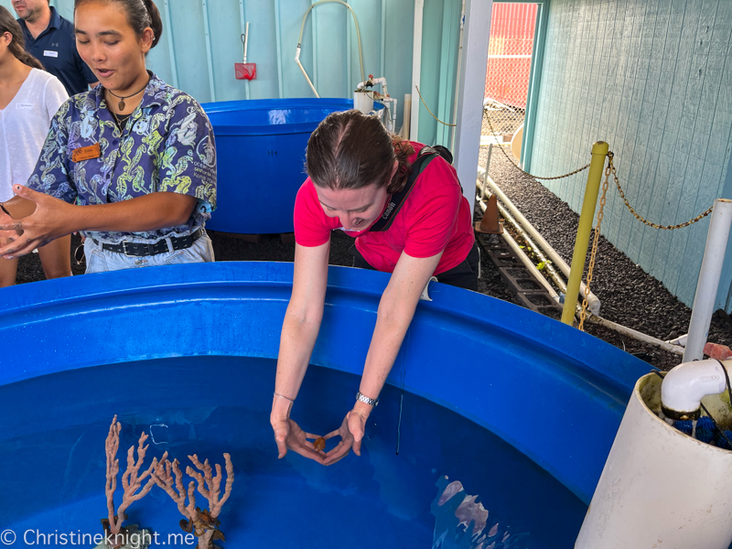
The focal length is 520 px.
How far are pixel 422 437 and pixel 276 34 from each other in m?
4.94

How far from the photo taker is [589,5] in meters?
4.68

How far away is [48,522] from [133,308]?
61 cm

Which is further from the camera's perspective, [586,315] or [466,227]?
[586,315]

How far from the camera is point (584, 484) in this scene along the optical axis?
1.13 meters

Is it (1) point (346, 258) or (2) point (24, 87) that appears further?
(1) point (346, 258)

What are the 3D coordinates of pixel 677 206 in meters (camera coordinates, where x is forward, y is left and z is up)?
(3.31, -1.98, 0.43)

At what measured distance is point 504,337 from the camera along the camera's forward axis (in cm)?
135

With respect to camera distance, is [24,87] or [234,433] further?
[24,87]

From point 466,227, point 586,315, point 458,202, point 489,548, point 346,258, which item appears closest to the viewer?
point 489,548

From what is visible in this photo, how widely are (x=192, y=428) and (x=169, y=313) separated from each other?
1.28 ft

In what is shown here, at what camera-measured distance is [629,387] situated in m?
1.11

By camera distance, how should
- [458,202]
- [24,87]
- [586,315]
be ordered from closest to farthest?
1. [458,202]
2. [24,87]
3. [586,315]

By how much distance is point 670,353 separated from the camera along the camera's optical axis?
259 cm

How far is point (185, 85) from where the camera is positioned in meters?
5.44

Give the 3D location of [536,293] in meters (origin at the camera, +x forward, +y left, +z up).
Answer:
(3.18, -1.04, -0.11)

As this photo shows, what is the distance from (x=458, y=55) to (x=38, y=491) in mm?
4619

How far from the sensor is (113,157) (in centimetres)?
134

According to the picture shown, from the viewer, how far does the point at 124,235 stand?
1448 millimetres

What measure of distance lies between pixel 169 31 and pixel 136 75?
14.7 feet

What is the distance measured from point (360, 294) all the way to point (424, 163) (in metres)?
0.50

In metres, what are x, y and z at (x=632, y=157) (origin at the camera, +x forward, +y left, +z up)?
(3.90, -2.00, 0.88)

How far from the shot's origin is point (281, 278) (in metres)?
1.62
